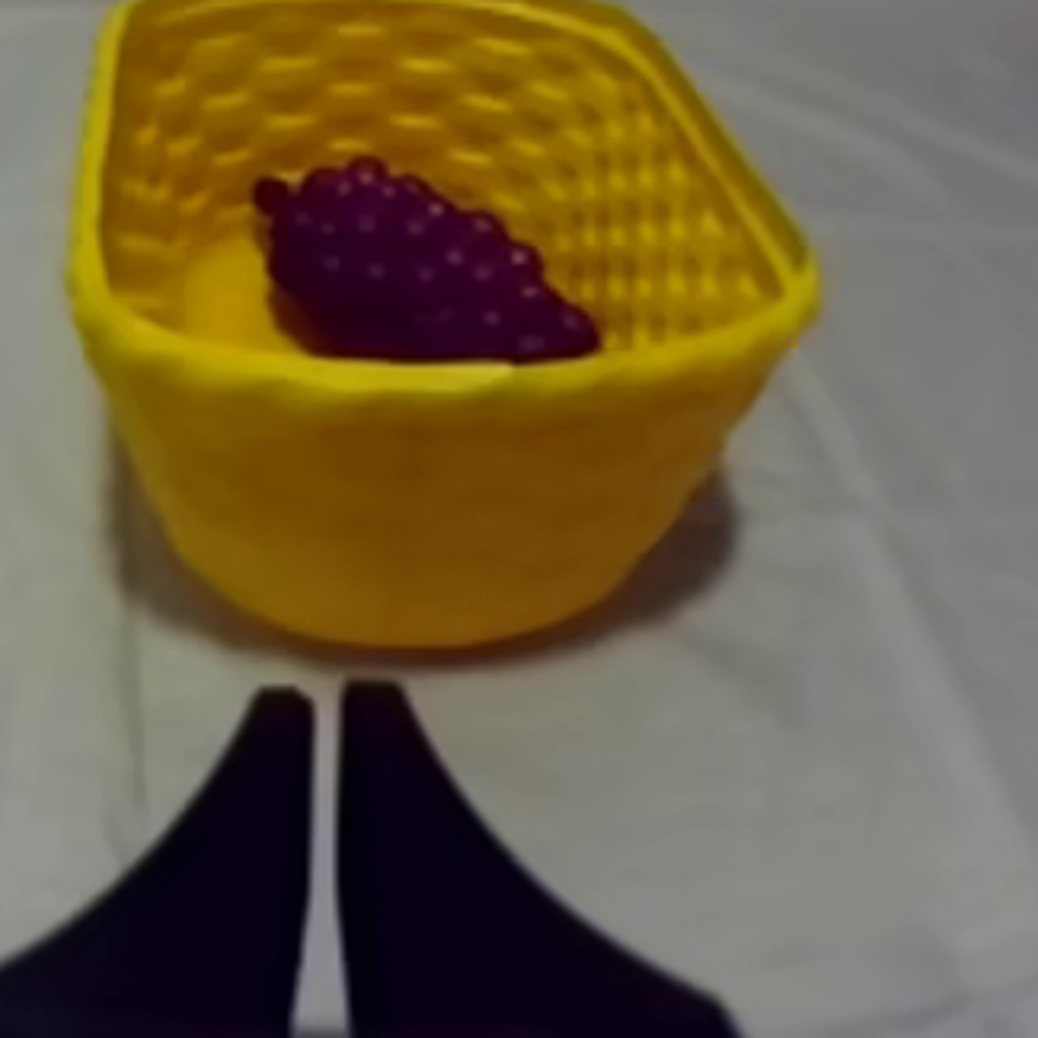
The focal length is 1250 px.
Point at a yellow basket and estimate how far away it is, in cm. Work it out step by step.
Position in the image: (410, 506)
Edges: (75, 306), (816, 306)
Apparent size = 816 - 75 = 741 px
Actual size ≈ 16.2 cm
Depth = focal length · actual size / apparent size = 1250 · 16.2 / 741 = 27.3 cm
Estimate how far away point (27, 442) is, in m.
0.369
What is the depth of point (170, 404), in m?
0.248
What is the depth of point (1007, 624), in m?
0.333
